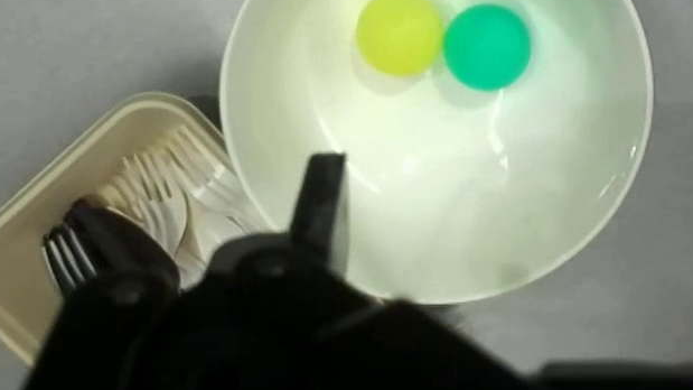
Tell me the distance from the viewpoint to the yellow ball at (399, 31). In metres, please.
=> 0.366
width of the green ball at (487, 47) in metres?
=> 0.039
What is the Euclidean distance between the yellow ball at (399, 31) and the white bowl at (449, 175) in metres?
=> 0.080
